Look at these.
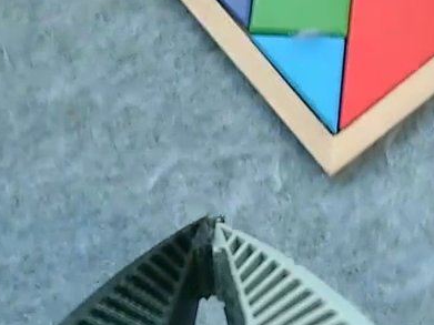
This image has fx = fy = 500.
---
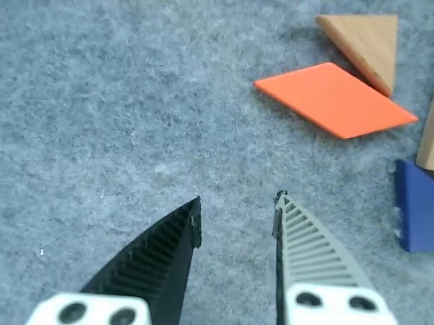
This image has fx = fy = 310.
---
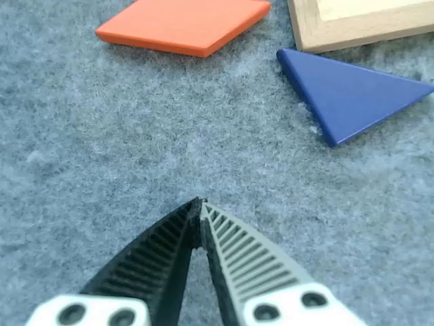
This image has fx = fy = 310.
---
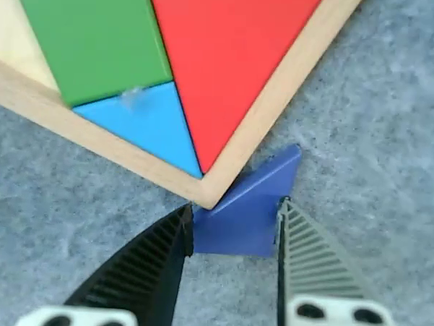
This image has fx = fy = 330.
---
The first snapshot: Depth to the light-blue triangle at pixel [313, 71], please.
It's about 17.5 cm away.
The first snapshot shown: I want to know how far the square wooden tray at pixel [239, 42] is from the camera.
I'd say 18.4 cm.
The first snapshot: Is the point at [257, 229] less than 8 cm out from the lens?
no
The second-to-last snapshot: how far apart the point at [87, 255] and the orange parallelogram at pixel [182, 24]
About 10.6 cm, straight-line.
